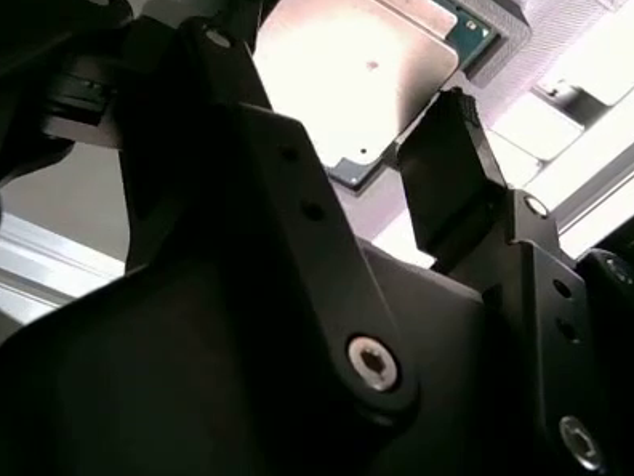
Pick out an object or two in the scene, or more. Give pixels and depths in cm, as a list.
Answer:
- cpu (359,63): 14.0 cm

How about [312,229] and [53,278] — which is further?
[53,278]

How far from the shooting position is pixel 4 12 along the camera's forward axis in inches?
3.55

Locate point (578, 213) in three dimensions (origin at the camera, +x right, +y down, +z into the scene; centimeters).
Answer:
(8.1, -0.8, 19.8)

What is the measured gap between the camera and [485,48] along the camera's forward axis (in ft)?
0.460

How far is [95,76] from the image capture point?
10.4cm

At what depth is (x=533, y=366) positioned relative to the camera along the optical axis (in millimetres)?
87

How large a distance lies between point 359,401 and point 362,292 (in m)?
0.016

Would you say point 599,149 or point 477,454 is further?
point 599,149

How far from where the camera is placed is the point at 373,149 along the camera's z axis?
157mm

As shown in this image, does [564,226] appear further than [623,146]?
Yes

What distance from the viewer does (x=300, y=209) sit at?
84 mm

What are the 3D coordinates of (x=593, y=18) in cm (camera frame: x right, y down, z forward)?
(6.5, -5.1, 14.6)

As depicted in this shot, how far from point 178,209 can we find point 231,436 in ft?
0.143

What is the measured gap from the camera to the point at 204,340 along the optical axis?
0.238ft

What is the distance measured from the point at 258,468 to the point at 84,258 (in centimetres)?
16.9

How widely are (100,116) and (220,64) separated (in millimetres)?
24

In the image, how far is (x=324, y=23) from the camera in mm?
133
